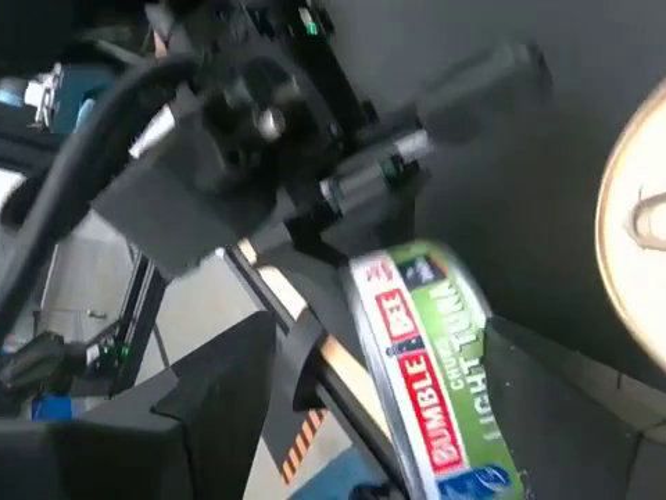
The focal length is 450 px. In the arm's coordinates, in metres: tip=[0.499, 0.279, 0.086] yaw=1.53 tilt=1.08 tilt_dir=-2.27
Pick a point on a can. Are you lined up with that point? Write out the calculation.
Can: at (418, 306)
Where the gripper would land if lowered straight down: (564, 334)
Error right in the image ≈ 0.000 m
Error up in the image ≈ 0.006 m
Image right, in the arm's axes = (cos(yaw), sin(yaw)) = (cos(1.53), sin(1.53)) = (0.041, 0.999)
Image up, in the arm's axes = (-sin(yaw), cos(yaw)) = (-0.999, 0.041)
Move = error right × image right + error up × image up = 0.000 × (0.041, 0.999) + 0.006 × (-0.999, 0.041) = (-0.006, 0.000) m
Target = tip + move = (0.499, 0.279) + (-0.006, 0.000) = (0.493, 0.279) m
Length of the move = √((-0.006)² + 0.000²) = 0.006 m
Lined up (within 0.02 m)? 0.006 < 0.02, so yes
